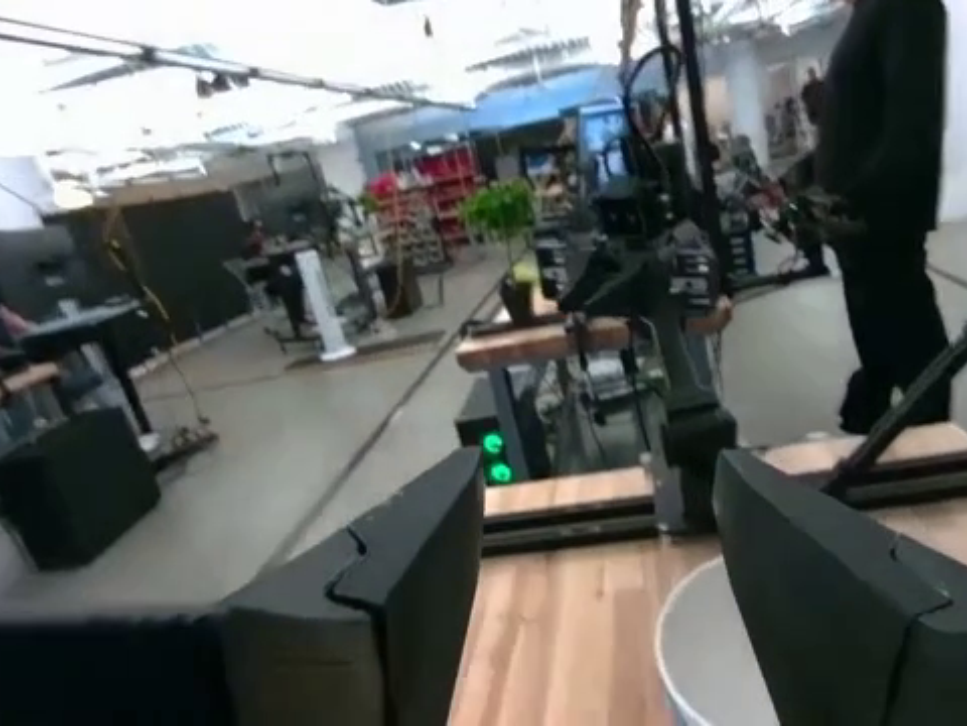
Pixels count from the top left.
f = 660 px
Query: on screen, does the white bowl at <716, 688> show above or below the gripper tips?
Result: In the image, the white bowl at <716, 688> is below the gripper tips.
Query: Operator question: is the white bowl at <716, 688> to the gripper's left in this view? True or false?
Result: False
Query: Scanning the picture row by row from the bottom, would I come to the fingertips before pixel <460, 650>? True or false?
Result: False.
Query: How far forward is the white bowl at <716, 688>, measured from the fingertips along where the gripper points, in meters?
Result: I'd say 0.221 meters.
